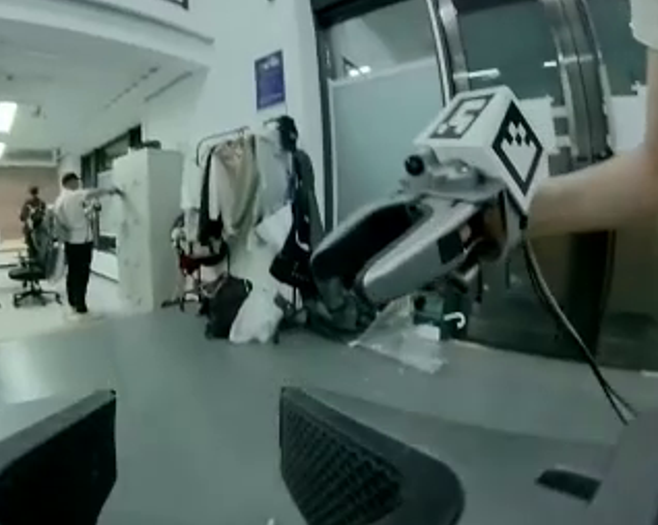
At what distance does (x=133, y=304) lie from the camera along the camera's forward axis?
10.163 ft

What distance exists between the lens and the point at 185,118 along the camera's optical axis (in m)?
2.906

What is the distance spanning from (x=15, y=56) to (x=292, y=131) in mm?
2959

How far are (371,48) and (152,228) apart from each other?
2.615 meters

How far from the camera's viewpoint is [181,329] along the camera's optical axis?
7.182 feet

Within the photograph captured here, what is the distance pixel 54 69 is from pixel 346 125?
127.30 inches

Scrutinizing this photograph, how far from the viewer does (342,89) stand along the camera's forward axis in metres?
2.458

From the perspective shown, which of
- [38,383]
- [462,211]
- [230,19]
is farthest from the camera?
[230,19]

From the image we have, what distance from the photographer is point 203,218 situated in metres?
2.256

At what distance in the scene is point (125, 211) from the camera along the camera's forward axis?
2976 millimetres

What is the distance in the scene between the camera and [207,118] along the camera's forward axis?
2.739 metres

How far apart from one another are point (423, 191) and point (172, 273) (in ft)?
10.493

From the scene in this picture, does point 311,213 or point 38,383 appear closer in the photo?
point 38,383

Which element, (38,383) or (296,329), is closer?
(38,383)

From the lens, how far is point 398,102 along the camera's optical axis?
2.278 meters

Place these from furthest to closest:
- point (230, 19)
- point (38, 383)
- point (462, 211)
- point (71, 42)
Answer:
point (230, 19)
point (71, 42)
point (38, 383)
point (462, 211)

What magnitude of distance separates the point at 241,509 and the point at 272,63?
9.276 feet

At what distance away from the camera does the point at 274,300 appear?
7.346ft

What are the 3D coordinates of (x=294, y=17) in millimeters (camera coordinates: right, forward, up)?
(-125, 2120, 1934)

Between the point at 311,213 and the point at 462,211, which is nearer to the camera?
the point at 462,211

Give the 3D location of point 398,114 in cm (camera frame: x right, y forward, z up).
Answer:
(56.3, 230.1, 107.1)

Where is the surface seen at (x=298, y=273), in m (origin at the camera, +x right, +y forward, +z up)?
(-0.194, 2.115, -0.076)

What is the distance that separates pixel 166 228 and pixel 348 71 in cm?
230.0
